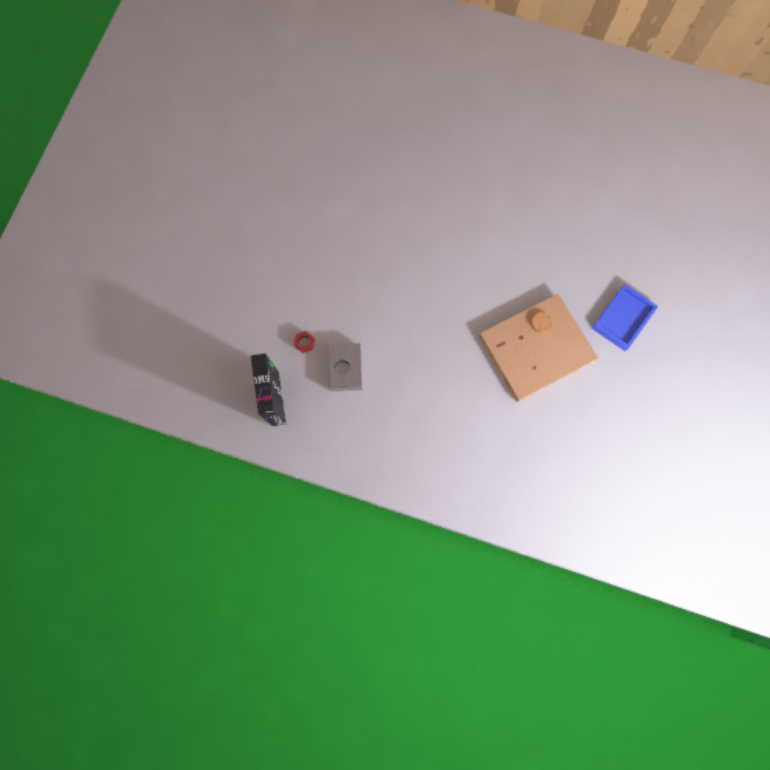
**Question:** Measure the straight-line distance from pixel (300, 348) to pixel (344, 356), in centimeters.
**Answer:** 6.3 cm

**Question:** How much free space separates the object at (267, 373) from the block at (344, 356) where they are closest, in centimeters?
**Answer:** 6.7 cm

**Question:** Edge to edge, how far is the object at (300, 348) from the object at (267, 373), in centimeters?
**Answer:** 4.1 cm

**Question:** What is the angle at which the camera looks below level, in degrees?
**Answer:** 77 degrees

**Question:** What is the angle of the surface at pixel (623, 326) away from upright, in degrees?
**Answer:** 90 degrees

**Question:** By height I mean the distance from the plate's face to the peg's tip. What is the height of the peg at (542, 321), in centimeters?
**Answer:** 0.7 cm

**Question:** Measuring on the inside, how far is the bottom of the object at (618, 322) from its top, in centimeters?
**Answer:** 0.8 cm

